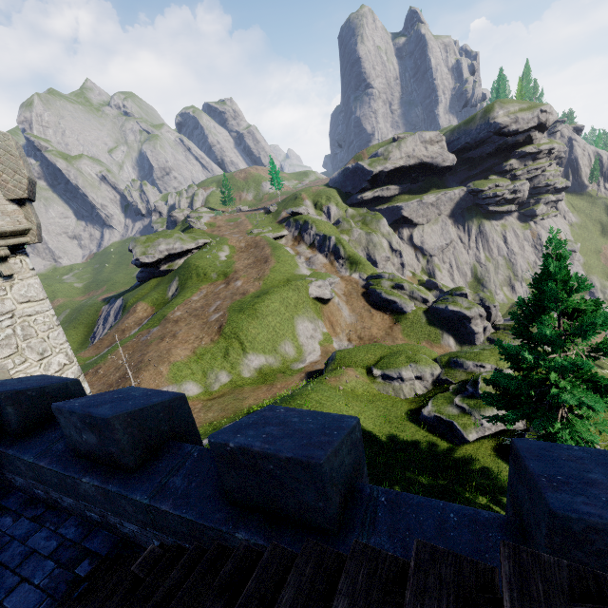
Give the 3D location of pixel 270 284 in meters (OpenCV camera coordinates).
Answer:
(-4.39, -2.53, 39.53)

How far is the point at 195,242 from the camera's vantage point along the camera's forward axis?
55594mm

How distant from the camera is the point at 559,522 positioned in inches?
80.6

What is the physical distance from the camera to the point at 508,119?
6184cm

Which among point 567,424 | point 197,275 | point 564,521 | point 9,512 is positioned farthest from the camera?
point 197,275

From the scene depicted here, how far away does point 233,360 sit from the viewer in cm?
3056

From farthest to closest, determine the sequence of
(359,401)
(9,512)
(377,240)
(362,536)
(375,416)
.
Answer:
1. (377,240)
2. (359,401)
3. (375,416)
4. (9,512)
5. (362,536)

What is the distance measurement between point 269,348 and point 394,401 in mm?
14120

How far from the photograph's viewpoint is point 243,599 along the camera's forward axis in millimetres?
1846

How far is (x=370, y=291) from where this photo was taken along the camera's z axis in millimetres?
41688

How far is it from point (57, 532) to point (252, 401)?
21674mm

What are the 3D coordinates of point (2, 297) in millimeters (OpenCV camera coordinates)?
(-9240, -189, 9312)

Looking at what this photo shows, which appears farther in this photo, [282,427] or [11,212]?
[11,212]

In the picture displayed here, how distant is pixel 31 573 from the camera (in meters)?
4.26

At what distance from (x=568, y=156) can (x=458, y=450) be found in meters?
98.1

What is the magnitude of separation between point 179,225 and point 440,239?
196 ft

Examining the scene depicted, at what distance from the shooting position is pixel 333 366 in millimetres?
26453

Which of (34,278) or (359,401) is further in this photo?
(359,401)

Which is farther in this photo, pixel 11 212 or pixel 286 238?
pixel 286 238

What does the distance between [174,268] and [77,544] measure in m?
53.4

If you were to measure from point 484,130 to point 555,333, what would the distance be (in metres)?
71.1

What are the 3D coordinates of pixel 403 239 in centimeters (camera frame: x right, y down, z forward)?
(2210, -1428, 6769)

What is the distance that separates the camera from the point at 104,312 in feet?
194
